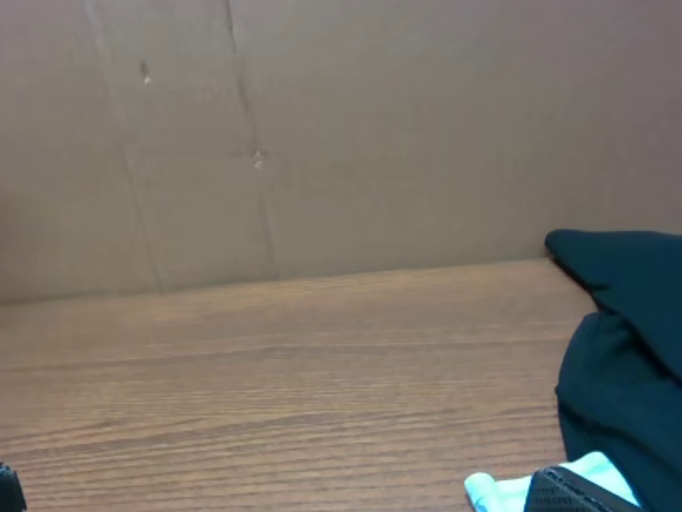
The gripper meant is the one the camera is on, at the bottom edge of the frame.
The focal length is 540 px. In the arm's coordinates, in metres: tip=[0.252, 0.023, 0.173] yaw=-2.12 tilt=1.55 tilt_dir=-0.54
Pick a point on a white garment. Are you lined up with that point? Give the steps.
White garment: at (498, 497)
Going straight down, the gripper lands: below the image
Gap right in the image ≈ 0.102 m
Gap up in the image ≈ 0.154 m
Image right, in the arm's axes = (cos(yaw), sin(yaw)) = (cos(-2.12), sin(-2.12)) = (-0.522, -0.853)
Image up, in the arm's axes = (-sin(yaw), cos(yaw)) = (0.853, -0.522)
Move = gap right × image right + gap up × image up = 0.102 × (-0.522, -0.853) + 0.154 × (0.853, -0.522) = (0.078, -0.167) m
New position = tip + move = (0.252, 0.023) + (0.078, -0.167) = (0.330, -0.144) m
Distance to move = √(0.078² + (-0.167)²) = 0.184 m
Lined up (within 0.02 m)? 0.184 ≥ 0.02, so no
